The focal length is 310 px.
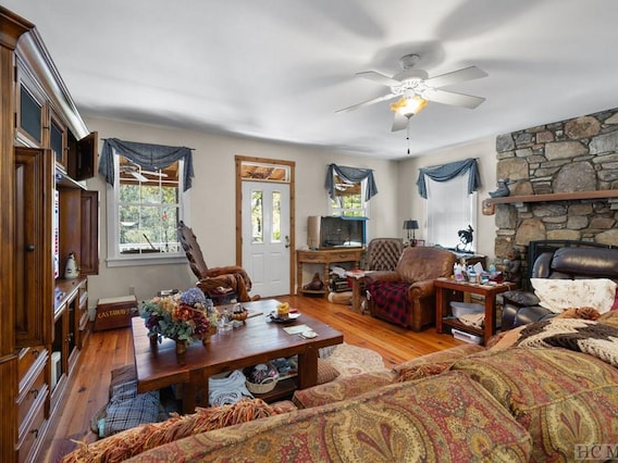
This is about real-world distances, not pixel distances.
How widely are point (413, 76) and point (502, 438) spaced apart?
93.2 inches

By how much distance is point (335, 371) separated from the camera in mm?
2446

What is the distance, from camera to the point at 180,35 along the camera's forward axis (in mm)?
2081

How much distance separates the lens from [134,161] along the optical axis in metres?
3.80

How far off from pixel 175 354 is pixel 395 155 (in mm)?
5307

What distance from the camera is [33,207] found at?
1.44 meters

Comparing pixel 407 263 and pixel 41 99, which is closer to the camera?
pixel 41 99

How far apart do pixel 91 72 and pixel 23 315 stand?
7.03 feet

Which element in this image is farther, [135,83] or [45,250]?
[135,83]

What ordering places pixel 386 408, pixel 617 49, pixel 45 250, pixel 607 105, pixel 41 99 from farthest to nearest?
pixel 607 105 → pixel 617 49 → pixel 41 99 → pixel 45 250 → pixel 386 408

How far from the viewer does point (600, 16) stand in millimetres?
1975

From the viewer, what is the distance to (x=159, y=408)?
1823 mm

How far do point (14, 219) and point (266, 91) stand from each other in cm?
228

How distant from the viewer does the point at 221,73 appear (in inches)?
103

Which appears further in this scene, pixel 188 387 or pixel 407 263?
pixel 407 263

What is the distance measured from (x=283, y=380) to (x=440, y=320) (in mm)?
2174

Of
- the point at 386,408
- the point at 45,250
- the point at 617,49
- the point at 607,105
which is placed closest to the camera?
the point at 386,408

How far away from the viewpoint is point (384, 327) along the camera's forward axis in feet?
12.2

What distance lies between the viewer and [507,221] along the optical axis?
4.54m

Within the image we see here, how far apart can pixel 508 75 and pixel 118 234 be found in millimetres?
4515

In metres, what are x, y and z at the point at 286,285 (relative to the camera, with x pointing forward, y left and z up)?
(5.24, 0.39, -0.91)

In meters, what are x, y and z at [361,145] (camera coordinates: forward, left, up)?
(5.15, -0.86, 1.42)

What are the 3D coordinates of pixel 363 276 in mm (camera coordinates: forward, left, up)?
(4249, -737, -614)
